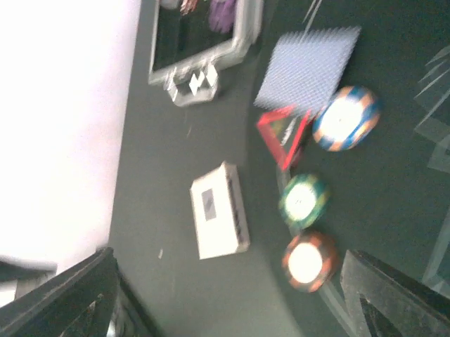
The blue-white-orange round chip located at (342, 124) appears at a camera distance of 7.9 inches.
The blue-white-orange round chip located at (342, 124) measures 1.4 inches across.
The longest measurement of the blue-white-orange round chip located at (342, 124) is around 2.0 inches.
